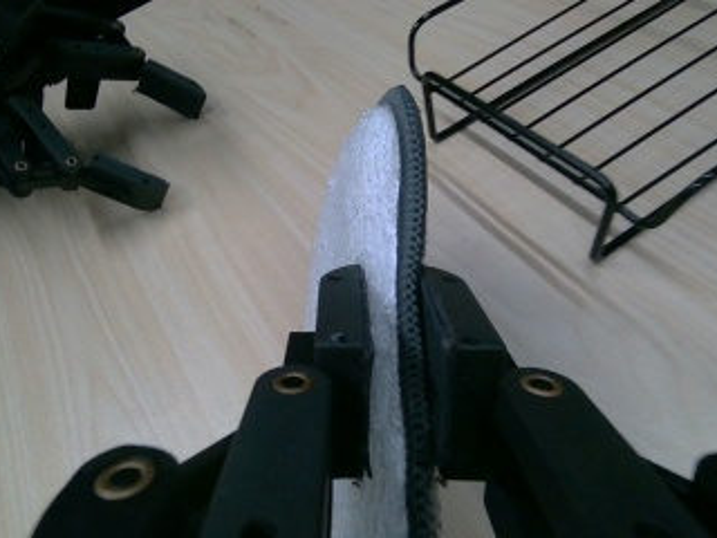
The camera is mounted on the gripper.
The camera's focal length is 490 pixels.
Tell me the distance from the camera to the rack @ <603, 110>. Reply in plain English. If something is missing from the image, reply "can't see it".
Roughly 25.3 centimeters from the viewpoint.
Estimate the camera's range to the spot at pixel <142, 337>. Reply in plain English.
Close to 22.6 centimeters.
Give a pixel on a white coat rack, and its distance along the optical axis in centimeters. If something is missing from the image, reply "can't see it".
can't see it
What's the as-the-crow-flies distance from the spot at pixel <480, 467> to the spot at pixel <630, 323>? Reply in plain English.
I'd say 13.7 centimeters.
